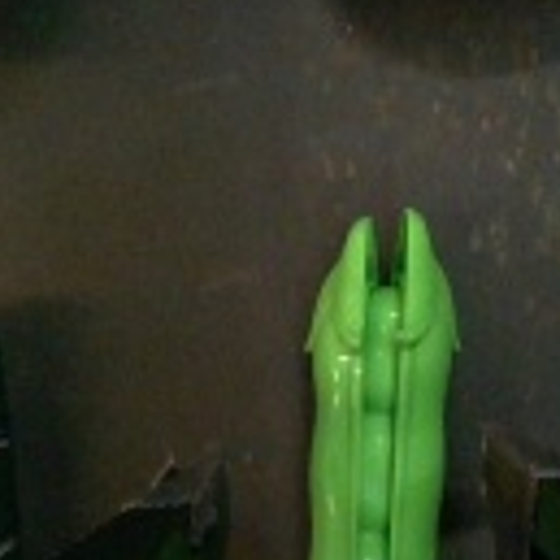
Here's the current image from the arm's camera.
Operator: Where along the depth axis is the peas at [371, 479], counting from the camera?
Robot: approximately 15.9 cm
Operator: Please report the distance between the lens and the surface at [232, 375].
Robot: approximately 18.6 cm
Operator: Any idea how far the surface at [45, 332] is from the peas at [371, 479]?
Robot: approximately 9.6 cm
